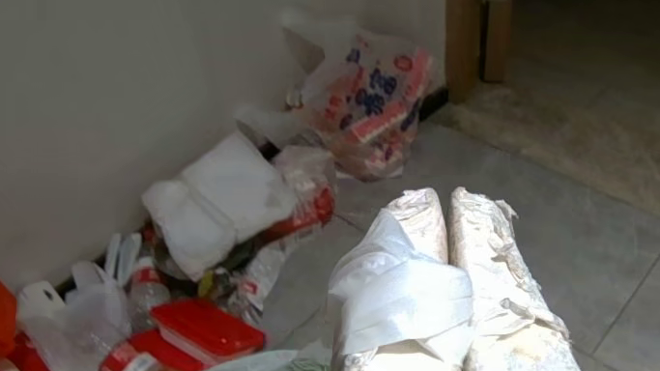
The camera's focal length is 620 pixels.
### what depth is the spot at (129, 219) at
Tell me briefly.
1.2 m or so.

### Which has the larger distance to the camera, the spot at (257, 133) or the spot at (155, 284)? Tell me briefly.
Farther: the spot at (257, 133)

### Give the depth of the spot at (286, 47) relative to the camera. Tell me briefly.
The camera is 1.3 m from the spot at (286, 47).

